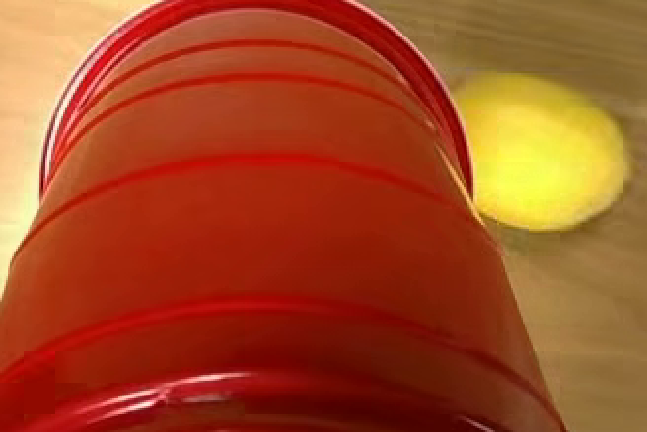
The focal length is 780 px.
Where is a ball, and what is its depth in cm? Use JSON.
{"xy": [541, 152], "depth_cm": 25.4}
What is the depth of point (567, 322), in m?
0.297
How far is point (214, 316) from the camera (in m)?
0.068
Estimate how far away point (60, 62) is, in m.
0.293
